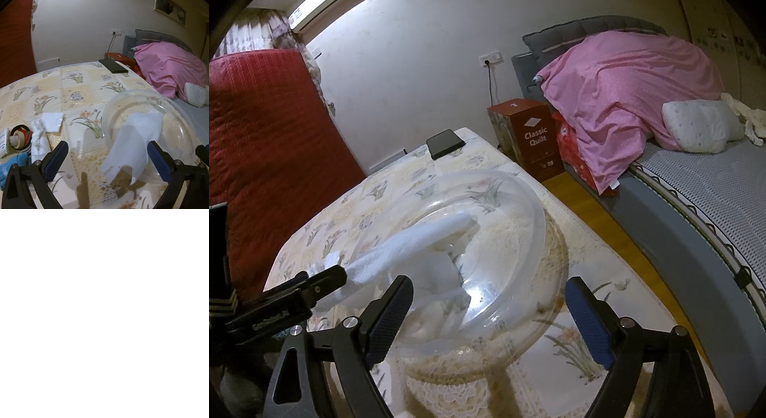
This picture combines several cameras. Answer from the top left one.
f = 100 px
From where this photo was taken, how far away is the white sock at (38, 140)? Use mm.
138
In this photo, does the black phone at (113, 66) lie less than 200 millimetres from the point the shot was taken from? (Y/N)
N.
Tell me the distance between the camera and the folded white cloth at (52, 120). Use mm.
193
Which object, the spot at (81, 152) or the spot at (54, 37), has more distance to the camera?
spot at (54, 37)
